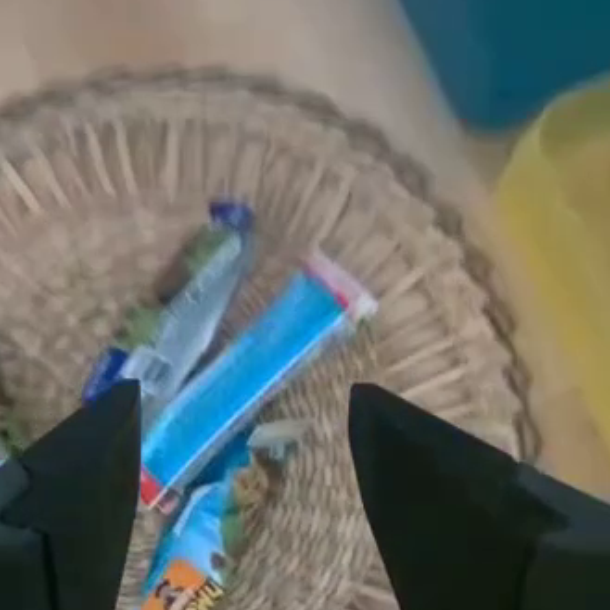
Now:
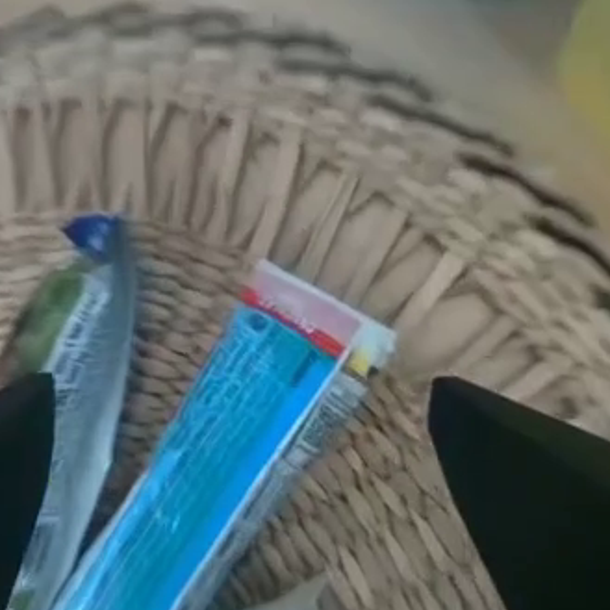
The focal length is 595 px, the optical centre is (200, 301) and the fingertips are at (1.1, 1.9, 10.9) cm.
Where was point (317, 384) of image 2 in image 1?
[332, 322]
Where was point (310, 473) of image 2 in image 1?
[315, 367]
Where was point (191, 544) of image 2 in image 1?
[251, 384]
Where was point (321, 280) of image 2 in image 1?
[347, 267]
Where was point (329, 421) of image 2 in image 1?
[332, 342]
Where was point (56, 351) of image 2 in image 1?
[201, 273]
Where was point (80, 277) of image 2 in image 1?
[224, 238]
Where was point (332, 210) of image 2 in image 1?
[360, 231]
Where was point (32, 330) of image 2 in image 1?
[189, 258]
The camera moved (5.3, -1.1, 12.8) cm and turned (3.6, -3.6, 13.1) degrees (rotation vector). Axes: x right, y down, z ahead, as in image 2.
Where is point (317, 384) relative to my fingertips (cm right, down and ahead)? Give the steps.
Same point in image 1: (332, 322)
Lens distortion: small
Corrected for the turn = (332, 322) rotated by (-3.6, 3.6, -13.1) degrees = (378, 324)
Shift in x = 378 − 317 = 61 px
Pixels from centre = 378 − 200 = 178 px
Depth = (focal length × move right − pixels from centre × move ahead) ÷ shift = (595 × 5.3 − 178 × 12.8) ÷ 61 = (3153.5 − 2278.4) ÷ 61 = 875.1 ÷ 61 = 14.3 cm
Right of the camera = (x − centre x) × depth ÷ focal length = (317 − 200) × 14.3 ÷ 595 = 2.8 cm
Down from the camera = (y − centre y) × depth ÷ focal length = (384 − 301) × 14.3 ÷ 595 = 2.0 cm
Offset = (right, down, depth) − fingertips = (2.8, 2.0, 14.3) − (1.1, 1.9, 10.9) = (1.7, 0.1, 3.4) cm
Between the fingers? no
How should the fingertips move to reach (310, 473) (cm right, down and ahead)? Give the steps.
Same point in image 1: (315, 367)
Lens distortion: small
Corrected for the turn = (315, 367) rotated by (-3.6, 3.6, -13.1) degrees = (372, 373)
Shift in y = 373 − 473 = -100 px
Pixels from centre = 373 − 301 = 72 px
Depth = (focal length × move down − pixels from centre × move ahead) ÷ shift = (595 × (-1.1) − 72 × 12.8) ÷ (-100) = (-654.5 − 921.6) ÷ (-100) = -1576.1 ÷ (-100) = 15.8 cm
Right of the camera = (x − centre x) × depth ÷ focal length = (310 − 200) × 15.8 ÷ 595 = 2.9 cm
Down from the camera = (y − centre y) × depth ÷ focal length = (473 − 301) × 15.8 ÷ 595 = 4.6 cm
Offset = (right, down, depth) − fingertips = (2.9, 4.6, 15.8) − (1.1, 1.9, 10.9) = (1.8, 2.7, 4.9) cm
Between the fingers? no
